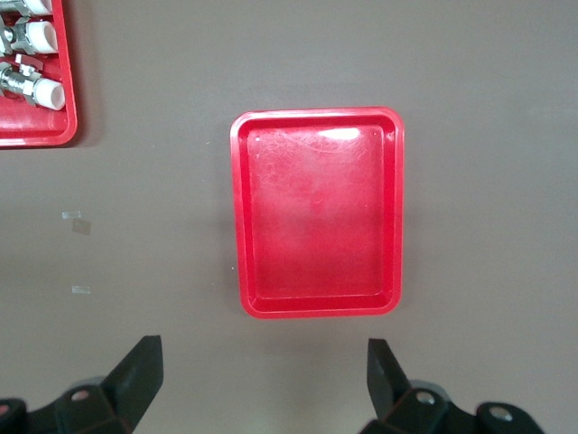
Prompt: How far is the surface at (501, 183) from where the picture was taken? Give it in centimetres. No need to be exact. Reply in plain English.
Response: The estimated depth of the surface at (501, 183) from the camera is 57 centimetres.

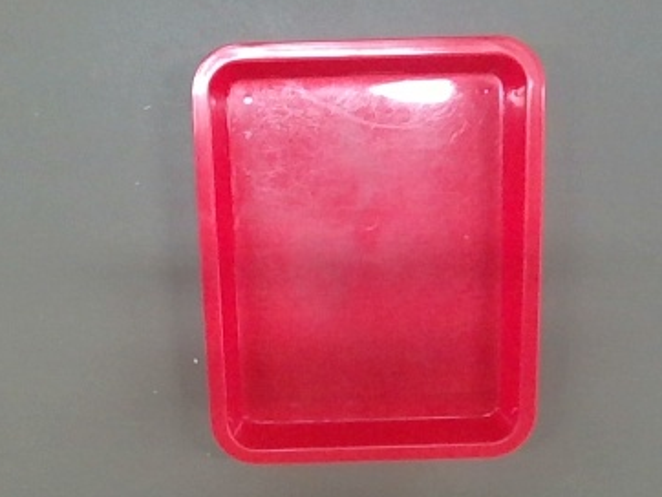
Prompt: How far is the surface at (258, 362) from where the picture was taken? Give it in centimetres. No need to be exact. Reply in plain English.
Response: The estimated depth of the surface at (258, 362) from the camera is 59 centimetres.

